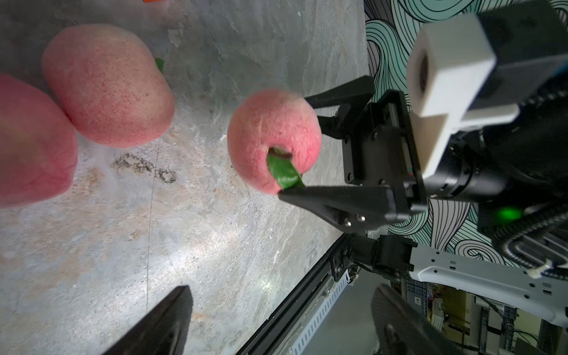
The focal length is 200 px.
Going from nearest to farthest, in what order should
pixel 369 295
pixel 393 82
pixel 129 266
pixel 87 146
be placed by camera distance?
pixel 87 146 < pixel 129 266 < pixel 393 82 < pixel 369 295

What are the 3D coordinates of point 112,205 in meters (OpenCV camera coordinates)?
(-0.160, 0.022, 0.191)

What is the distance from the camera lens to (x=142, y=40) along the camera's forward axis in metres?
0.200

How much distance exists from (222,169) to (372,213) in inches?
7.57

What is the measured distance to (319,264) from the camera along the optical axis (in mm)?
441

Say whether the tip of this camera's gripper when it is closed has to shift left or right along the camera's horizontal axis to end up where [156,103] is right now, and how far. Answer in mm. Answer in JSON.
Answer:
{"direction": "left", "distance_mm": 96}

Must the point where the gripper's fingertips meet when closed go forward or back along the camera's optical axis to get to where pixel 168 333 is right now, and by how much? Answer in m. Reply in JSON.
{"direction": "back", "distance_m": 0.019}

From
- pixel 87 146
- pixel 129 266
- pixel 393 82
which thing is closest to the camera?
pixel 87 146

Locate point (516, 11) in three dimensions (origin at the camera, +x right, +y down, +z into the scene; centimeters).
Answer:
(10.7, -7.2, 9.0)

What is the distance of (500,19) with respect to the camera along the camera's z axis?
91 millimetres

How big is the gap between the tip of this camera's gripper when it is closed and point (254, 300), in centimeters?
25.4

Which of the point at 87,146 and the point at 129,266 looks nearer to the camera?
the point at 87,146

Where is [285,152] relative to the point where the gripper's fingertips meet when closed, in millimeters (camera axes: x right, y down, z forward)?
(4, -71, 59)

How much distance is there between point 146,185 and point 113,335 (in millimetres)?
139

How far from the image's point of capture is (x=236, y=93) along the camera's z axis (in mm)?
277

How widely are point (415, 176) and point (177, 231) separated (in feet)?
0.793

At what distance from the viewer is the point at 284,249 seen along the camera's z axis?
35.6 centimetres

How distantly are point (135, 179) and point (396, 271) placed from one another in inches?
19.41

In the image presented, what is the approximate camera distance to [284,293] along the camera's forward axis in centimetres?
36.3

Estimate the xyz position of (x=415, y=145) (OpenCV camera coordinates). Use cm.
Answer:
(10.9, -2.7, 15.9)

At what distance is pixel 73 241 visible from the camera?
6.82 inches

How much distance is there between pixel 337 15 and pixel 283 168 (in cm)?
47.7

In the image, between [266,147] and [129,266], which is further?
[129,266]

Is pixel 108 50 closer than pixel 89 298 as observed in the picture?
Yes

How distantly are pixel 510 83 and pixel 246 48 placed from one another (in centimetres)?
28.2

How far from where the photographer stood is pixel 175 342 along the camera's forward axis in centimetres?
8.2

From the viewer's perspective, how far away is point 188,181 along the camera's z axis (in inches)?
9.30
